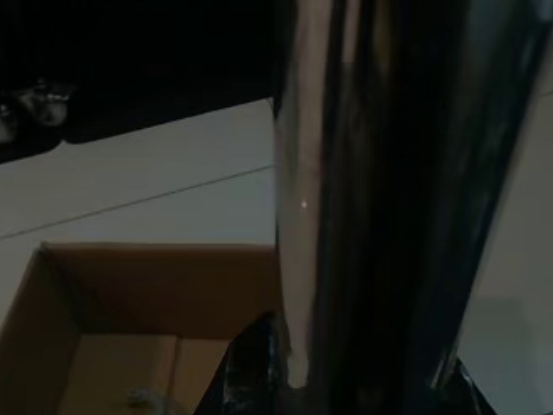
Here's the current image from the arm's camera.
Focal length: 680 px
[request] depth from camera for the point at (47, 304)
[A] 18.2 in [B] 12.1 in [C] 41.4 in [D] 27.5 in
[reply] [D]
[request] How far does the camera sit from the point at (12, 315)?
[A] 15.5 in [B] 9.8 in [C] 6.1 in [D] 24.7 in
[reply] [D]
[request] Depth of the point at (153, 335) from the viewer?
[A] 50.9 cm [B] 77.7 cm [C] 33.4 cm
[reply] [B]
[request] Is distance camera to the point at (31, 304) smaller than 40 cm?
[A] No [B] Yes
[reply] [A]
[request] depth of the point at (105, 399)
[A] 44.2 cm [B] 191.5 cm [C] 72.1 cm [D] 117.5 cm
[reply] [C]
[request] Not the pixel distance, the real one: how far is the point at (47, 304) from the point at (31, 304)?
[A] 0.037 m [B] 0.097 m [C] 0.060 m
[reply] [A]
